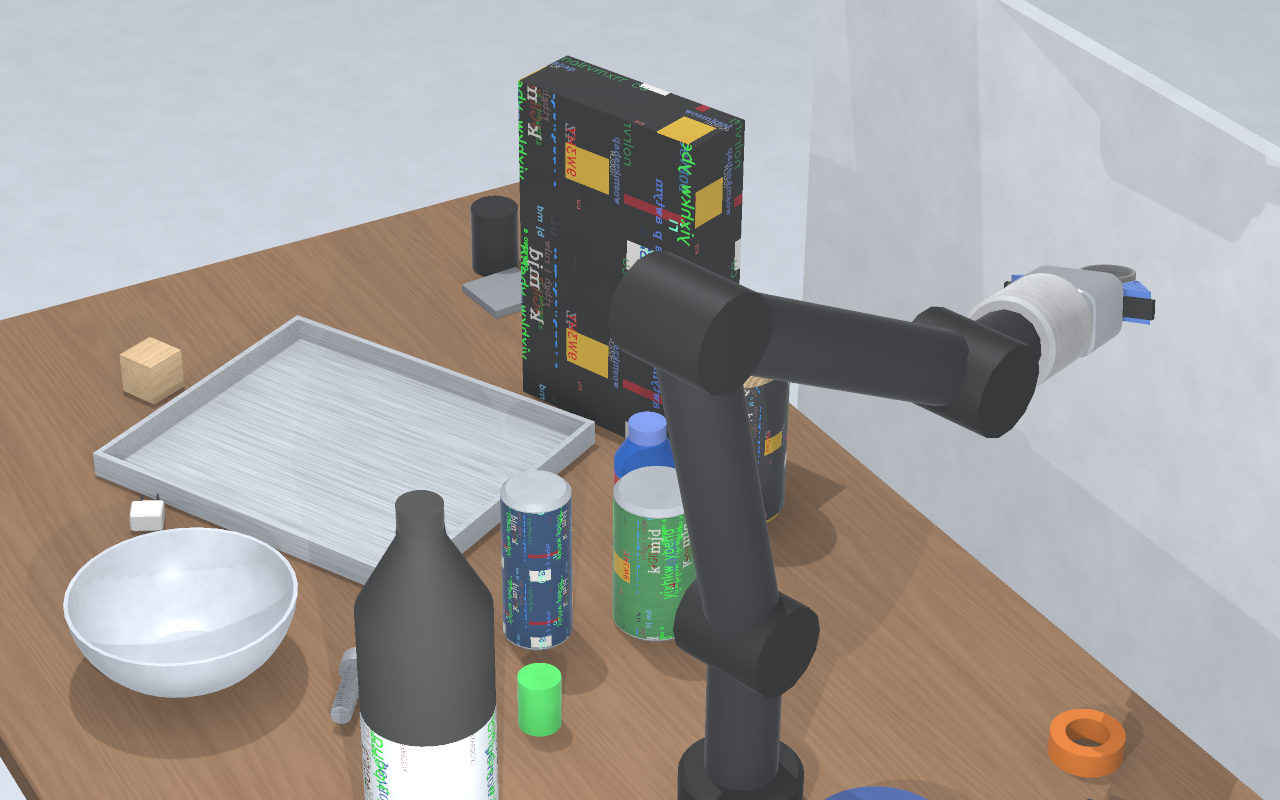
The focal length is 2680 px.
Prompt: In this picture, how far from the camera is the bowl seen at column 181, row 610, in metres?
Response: 2.05 m.

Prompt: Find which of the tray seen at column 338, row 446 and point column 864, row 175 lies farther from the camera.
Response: Point column 864, row 175.

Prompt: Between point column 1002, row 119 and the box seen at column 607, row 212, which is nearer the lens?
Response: The box seen at column 607, row 212, by the look of it.

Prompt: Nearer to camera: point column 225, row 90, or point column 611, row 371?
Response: Point column 611, row 371 is closer to the camera.

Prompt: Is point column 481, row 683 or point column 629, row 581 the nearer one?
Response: Point column 481, row 683 is closer.

